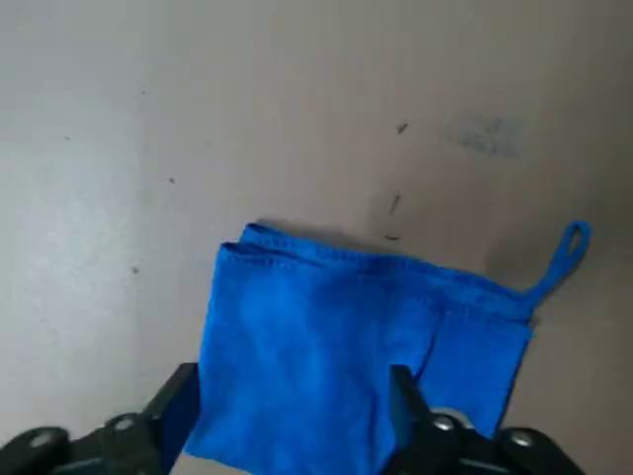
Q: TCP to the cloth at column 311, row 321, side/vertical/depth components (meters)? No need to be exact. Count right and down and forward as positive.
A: 0.00, -0.01, 0.04
